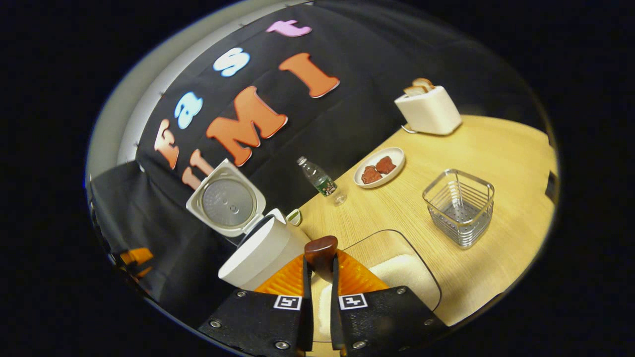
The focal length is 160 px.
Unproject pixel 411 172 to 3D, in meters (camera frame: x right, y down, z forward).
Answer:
(0.262, -0.032, 0.396)

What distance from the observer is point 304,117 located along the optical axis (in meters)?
0.66

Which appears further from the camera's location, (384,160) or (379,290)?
(384,160)

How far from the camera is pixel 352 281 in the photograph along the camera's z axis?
0.264 ft

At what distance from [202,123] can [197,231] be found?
2.570 feet

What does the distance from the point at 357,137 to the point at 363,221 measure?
0.47 meters

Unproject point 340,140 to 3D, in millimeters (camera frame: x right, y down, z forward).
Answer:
(102, -222, 703)

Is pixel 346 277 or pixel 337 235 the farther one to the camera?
pixel 337 235

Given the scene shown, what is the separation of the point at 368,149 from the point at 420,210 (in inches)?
20.02

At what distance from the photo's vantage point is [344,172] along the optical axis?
771 mm

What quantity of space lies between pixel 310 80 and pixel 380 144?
475mm

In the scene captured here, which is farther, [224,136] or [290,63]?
[224,136]

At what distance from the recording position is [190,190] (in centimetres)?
81.7

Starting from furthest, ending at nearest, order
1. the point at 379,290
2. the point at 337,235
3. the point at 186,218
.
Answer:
the point at 186,218
the point at 337,235
the point at 379,290

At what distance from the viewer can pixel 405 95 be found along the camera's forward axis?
17.12 inches

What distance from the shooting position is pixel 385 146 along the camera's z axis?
0.67 metres

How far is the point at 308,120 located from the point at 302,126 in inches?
1.63

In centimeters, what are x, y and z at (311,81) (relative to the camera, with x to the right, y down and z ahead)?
(-2.9, -51.5, 58.0)

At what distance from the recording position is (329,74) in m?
0.56

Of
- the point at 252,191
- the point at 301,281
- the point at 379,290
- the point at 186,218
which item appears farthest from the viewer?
the point at 186,218

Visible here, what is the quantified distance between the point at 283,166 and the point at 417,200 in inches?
23.84

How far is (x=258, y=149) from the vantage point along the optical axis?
0.71m

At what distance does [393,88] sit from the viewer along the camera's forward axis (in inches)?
22.79
